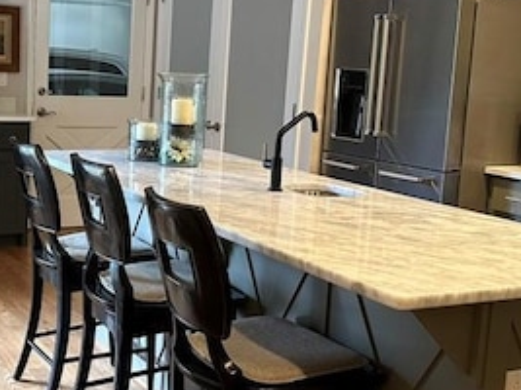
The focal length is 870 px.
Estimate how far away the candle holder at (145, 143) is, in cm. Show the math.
Endpoints: (144, 120), (144, 162)
True span ~ 17.9 cm
Apparent span = 162 - 120 = 42 px
Distance = focal length * true span / apparent span = 870 * 17.9 / 42 = 370.8 cm
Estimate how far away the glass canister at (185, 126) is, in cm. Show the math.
Endpoints: (182, 73), (181, 167)
True span ~ 38.7 cm
Apparent span = sqrt((182 - 181)**2 + (167 - 73)**2) = 94 px
Distance = focal length * true span / apparent span = 870 * 38.7 / 94 = 358.2 cm
